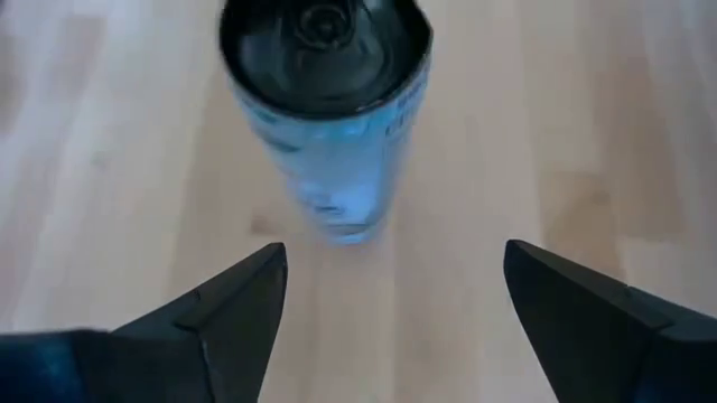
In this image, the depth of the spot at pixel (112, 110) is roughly 0.262 m.
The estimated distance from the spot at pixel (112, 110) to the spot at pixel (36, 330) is 0.151 m.
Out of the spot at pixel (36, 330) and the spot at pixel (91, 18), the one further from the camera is the spot at pixel (91, 18).
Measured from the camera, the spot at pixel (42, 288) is 0.223 m away.
